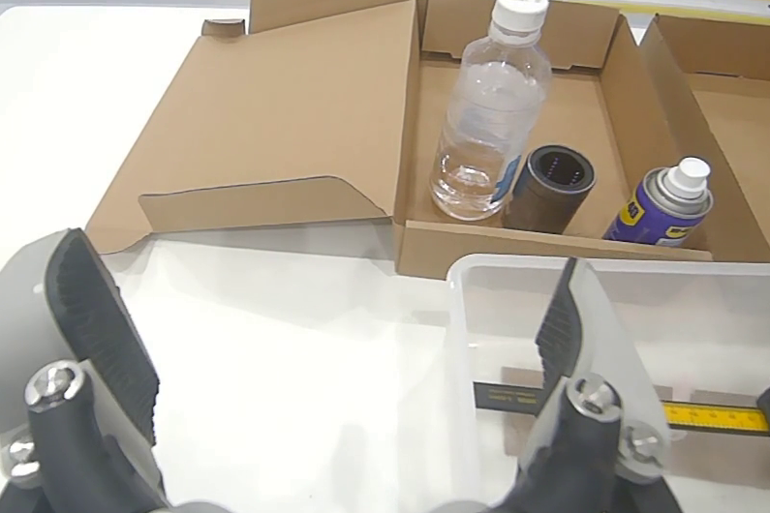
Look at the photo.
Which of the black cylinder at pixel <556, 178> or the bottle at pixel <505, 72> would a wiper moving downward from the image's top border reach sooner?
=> The bottle
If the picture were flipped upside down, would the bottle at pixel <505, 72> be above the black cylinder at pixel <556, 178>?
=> No
